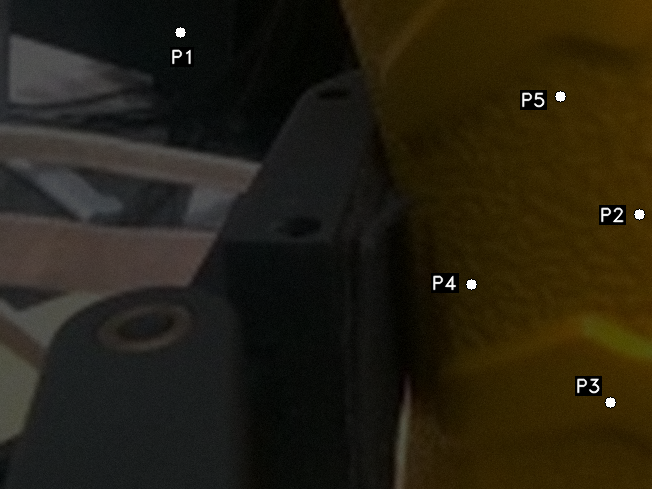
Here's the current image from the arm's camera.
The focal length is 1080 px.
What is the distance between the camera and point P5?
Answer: 8 centimeters
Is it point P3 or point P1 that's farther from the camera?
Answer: Point P1
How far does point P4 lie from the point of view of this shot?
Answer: 9 centimeters
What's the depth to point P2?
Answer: 8 centimeters
